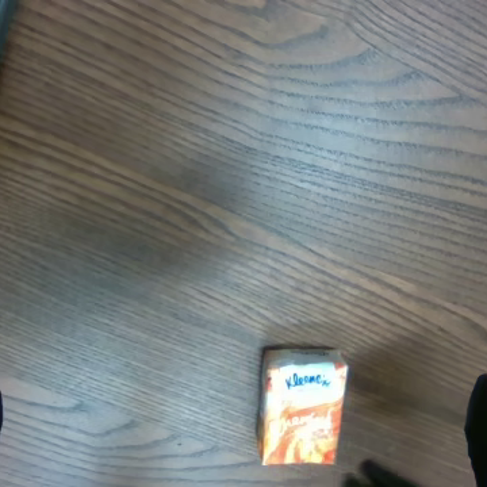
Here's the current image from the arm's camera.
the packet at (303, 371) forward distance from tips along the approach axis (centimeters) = 14.4
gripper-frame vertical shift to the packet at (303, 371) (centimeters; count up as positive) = -12.2
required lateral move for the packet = right
